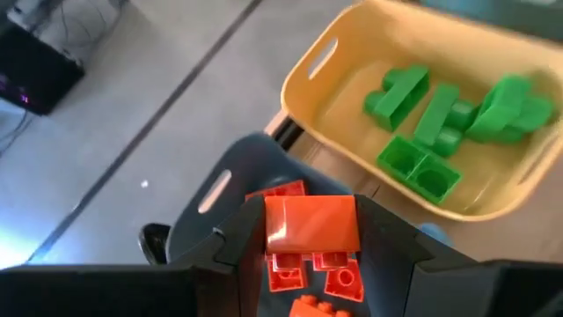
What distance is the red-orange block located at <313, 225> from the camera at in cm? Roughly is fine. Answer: Looks like 9 cm.
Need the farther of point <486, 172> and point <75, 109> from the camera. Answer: Point <75, 109>.
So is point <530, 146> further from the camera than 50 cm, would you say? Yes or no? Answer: no
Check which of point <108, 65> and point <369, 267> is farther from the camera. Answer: Point <108, 65> is the farther one.
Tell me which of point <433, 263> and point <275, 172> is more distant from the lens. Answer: point <275, 172>
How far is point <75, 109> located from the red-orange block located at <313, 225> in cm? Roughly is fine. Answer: Roughly 258 cm in a straight line.
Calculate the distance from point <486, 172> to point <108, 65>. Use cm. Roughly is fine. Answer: Somewhere around 255 cm.
